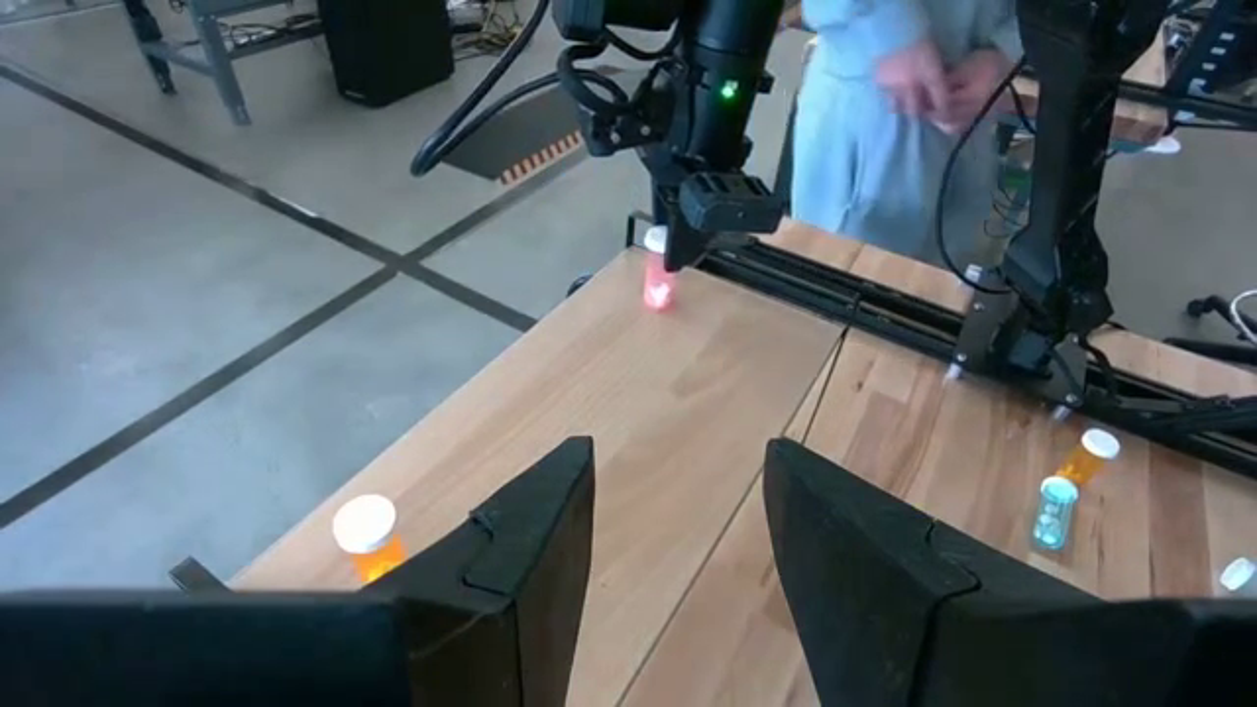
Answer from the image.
Input: If the items were numbered upward starting from the bottom of the picture, which of the small pink translucent bottle @ (660, 281) or the round white cap @ (364, 521) gets the larger number?
[A] the round white cap
[B] the small pink translucent bottle
Output: [B] the small pink translucent bottle
Input: Moving at the same steady speed straight from the camera, which could the gripper reach first, the round white cap @ (364, 521) or the small pink translucent bottle @ (660, 281)?
[A] the small pink translucent bottle
[B] the round white cap
Output: [B] the round white cap
Input: Camera's view: is leftward or rightward the way to push the small pink translucent bottle @ (660, 281) so it ends up touching the round white cap @ (364, 521)?
[A] leftward
[B] rightward
Output: [A] leftward
